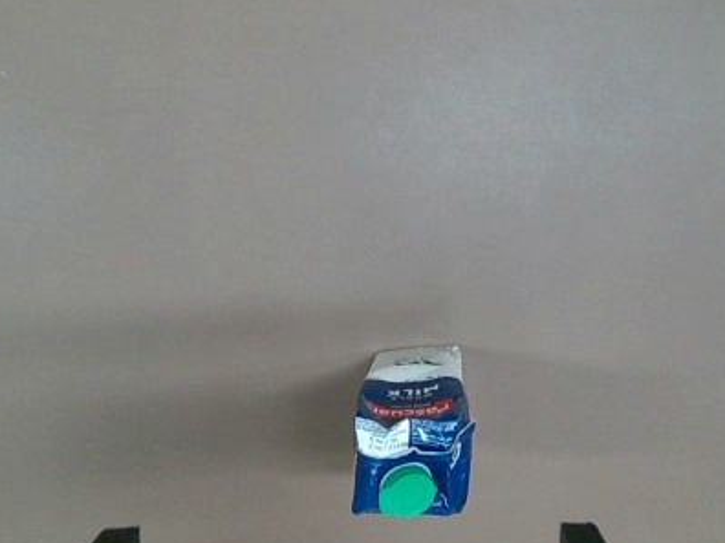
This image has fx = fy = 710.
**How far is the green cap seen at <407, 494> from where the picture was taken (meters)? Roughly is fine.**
0.42 meters

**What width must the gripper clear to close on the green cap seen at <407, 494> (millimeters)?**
34 millimeters

